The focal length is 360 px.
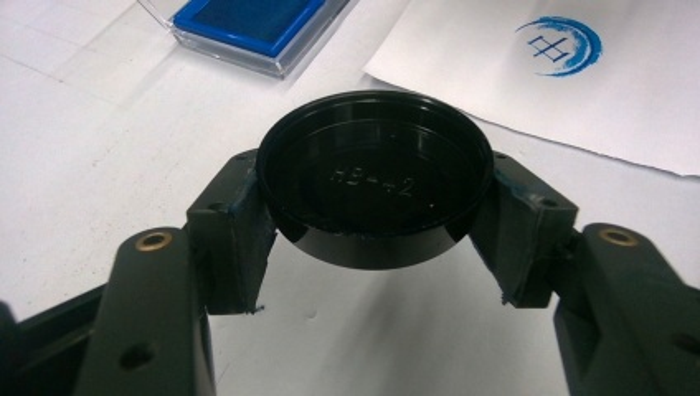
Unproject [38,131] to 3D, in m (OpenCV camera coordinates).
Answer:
(-0.187, -0.040, 0.214)

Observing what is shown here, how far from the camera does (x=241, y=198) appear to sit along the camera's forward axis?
80 millimetres

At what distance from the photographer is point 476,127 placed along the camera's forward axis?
0.101 m

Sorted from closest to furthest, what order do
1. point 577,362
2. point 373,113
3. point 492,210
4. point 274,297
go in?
point 577,362 → point 492,210 → point 373,113 → point 274,297

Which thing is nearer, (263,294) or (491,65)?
(263,294)

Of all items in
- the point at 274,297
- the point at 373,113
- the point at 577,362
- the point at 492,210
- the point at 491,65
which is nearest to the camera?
the point at 577,362

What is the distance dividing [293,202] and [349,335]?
0.059 meters

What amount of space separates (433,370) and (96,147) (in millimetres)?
205

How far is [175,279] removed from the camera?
63 millimetres

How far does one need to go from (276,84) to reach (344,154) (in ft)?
0.339

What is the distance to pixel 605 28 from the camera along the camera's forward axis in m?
0.176

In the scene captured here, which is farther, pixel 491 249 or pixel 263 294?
pixel 263 294

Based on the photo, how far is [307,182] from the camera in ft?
0.348

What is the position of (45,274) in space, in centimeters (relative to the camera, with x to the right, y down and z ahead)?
(-14.0, 3.6, 16.3)

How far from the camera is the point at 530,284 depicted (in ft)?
0.265

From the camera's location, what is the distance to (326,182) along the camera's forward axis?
0.107 meters

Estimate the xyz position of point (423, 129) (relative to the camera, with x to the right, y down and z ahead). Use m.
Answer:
(0.024, -0.022, 0.113)

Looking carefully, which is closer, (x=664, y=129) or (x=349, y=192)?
(x=349, y=192)

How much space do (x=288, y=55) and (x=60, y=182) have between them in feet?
0.460

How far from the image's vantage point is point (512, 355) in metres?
0.117

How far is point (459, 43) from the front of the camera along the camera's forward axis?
188 millimetres

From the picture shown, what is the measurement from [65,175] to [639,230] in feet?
0.879

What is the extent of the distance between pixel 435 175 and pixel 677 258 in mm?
94
